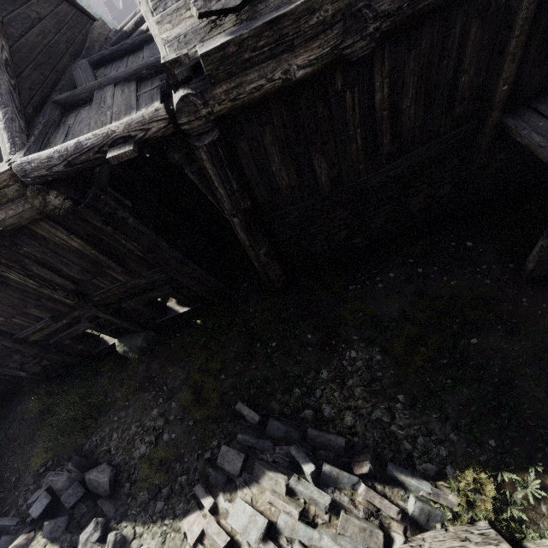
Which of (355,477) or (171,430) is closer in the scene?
(355,477)

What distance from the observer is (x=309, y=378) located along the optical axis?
596 cm

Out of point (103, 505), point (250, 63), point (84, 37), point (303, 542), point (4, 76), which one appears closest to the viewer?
point (250, 63)

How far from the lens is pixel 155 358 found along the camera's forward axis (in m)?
7.55

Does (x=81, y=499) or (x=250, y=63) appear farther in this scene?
(x=81, y=499)

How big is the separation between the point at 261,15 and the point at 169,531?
8.61 meters

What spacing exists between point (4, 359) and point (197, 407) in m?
5.95

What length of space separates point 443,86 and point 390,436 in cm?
607

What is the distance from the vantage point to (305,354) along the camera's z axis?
6352 mm

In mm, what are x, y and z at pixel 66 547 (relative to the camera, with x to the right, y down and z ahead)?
(-4026, 5304, 5312)

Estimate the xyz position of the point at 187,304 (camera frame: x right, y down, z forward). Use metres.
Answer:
(-2.35, 0.83, 7.50)

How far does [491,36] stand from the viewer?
408cm

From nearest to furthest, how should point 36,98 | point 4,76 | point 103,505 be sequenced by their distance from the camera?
point 4,76
point 36,98
point 103,505

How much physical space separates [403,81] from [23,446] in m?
12.4

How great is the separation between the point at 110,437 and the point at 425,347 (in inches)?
300

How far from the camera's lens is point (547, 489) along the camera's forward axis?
4102 millimetres

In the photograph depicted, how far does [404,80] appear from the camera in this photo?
14.1ft

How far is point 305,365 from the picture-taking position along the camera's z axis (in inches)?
244

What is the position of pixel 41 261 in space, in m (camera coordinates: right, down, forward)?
(-4.66, -0.25, 5.50)

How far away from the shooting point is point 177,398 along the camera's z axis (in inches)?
263

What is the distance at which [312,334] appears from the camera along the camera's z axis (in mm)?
6566

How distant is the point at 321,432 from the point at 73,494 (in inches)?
216

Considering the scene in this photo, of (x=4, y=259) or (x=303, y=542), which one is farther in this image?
(x=4, y=259)
